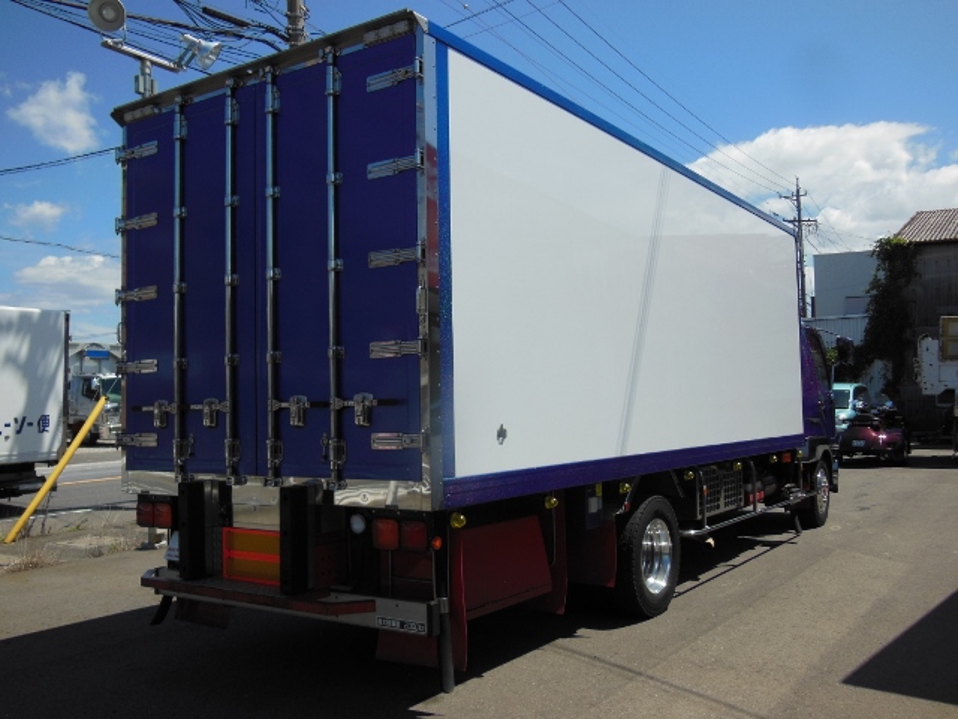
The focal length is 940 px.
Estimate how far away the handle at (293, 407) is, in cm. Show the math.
Opposite edges: (269, 406), (309, 406)
True size ≈ 21.3 cm
Size in the image = 309 - 269 = 40 px
Depth = focal length * true size / size in the image = 940 * 21.3 / 40 = 500.6 cm
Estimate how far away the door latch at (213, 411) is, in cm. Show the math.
Opposite edges: (214, 398), (214, 427)
True size ≈ 16.6 cm
Size in the image = 427 - 398 = 29 px
Depth = focal length * true size / size in the image = 940 * 16.6 / 29 = 538.1 cm
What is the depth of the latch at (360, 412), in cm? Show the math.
Opposite edges: (330, 403), (377, 403)
True size ≈ 23.7 cm
Size in the image = 377 - 330 = 47 px
Depth = focal length * true size / size in the image = 940 * 23.7 / 47 = 474.0 cm
